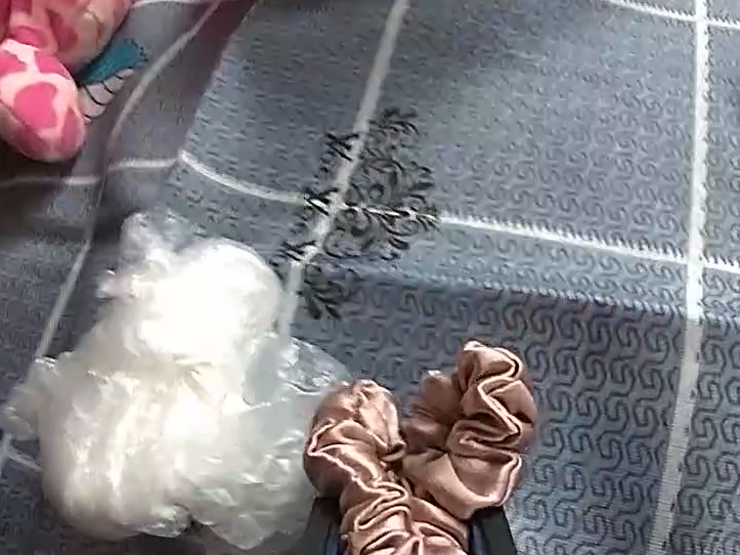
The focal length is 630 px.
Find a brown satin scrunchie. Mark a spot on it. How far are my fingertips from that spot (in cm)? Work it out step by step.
Where the fingertips would meet: pixel (409, 522), depth ≈ 12.9 cm
Brown satin scrunchie: pixel (409, 485), depth ≈ 11.3 cm
Forward = object depth - fingertip depth = 11.3 - 12.9 = -1.6 cm
Right of the fingertips ≈ 0.0 cm
Down from the fingertips ≈ -1.2 cm
Straight-line distance = √(forward² + right² + down²) = √((-1.6)² + 0.0² + (-1.2)²) = 2.0 cm
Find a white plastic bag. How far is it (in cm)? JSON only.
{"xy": [176, 417], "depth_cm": 11.9}
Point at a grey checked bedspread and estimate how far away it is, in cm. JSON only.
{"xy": [592, 143], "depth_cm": 17.2}
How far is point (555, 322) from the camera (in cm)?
15.1
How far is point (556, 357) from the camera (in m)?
0.148
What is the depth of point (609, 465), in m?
0.135
